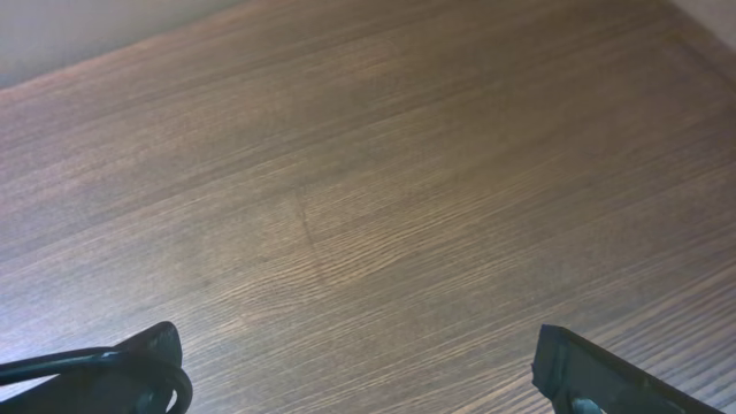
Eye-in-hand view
**Question:** The spot at pixel (546,23) — depth?
**Answer:** ~0.427 m.

**Question:** Now determine: the spot at pixel (450,60) or the spot at pixel (216,372), which is farther from the camera?
**Answer:** The spot at pixel (450,60).

**Question:** Depth check: is the spot at pixel (243,386) in front of the spot at pixel (334,82) from the camera's point of view?
**Answer:** Yes.

**Question:** I'd like the distance from the camera to the spot at pixel (301,194).
**Answer:** ~0.353 m.

**Question:** How far is the spot at pixel (301,194) away from the spot at pixel (243,386)?
**Answer:** ~0.168 m.

**Question:** Depth to the spot at pixel (608,110), please.
**Answer:** ~0.371 m.

